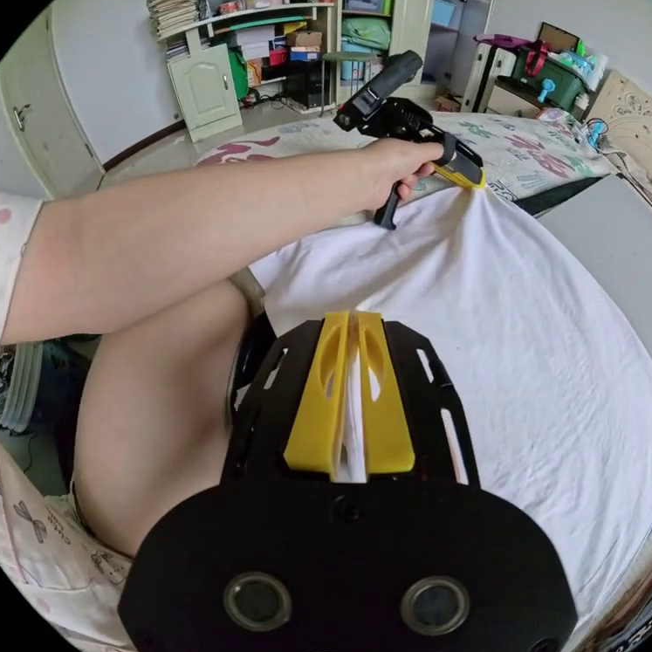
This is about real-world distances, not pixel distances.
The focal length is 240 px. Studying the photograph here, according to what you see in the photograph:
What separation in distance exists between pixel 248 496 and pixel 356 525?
1.00 inches

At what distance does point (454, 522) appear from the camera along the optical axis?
39mm

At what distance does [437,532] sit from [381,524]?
0.012 meters

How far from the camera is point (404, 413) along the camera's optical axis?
0.233 feet

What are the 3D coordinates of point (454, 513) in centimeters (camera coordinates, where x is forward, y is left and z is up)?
(4.0, -2.7, -4.2)

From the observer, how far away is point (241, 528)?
0.042 meters

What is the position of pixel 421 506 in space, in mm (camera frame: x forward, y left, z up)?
(43, -20, -40)

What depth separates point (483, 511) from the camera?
0.128 feet

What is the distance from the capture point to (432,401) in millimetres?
73

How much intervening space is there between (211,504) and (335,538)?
1.17 inches

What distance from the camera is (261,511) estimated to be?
45 millimetres

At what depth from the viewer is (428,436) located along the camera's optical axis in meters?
0.064

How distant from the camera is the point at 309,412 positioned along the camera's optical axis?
0.075 meters

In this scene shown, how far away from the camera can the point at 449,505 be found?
0.138 ft

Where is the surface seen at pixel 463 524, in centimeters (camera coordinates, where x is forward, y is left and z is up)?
(3.8, -2.9, -4.4)
